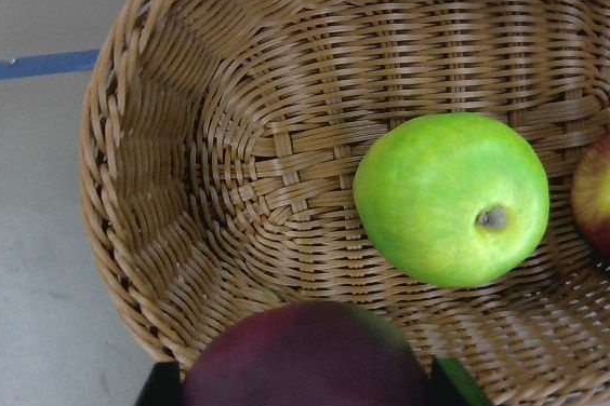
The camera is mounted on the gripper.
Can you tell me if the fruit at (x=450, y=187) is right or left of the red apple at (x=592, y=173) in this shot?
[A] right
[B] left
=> B
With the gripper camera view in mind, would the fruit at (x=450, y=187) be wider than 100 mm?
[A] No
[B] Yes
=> A
